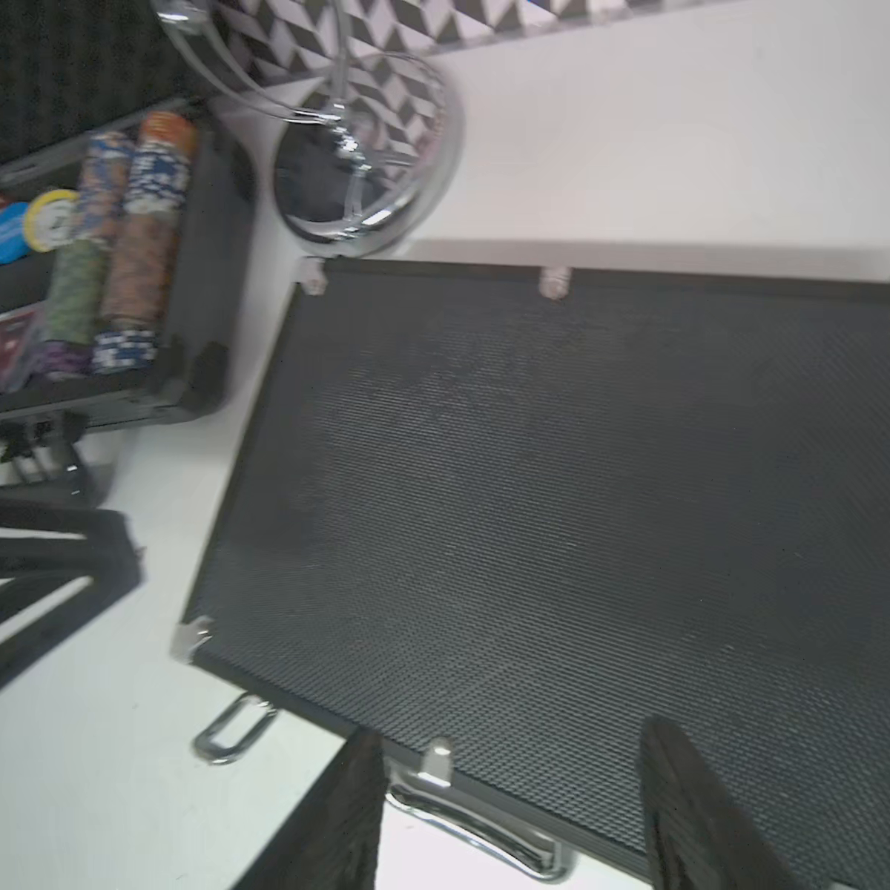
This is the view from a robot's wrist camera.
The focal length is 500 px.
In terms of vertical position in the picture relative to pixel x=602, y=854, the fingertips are further up.
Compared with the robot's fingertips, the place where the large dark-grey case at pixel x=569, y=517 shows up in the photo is higher.
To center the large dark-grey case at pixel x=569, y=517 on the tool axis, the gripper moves 1.7 inches right and 1.1 inches down.
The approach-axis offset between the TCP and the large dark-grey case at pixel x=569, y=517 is 4.6 inches.
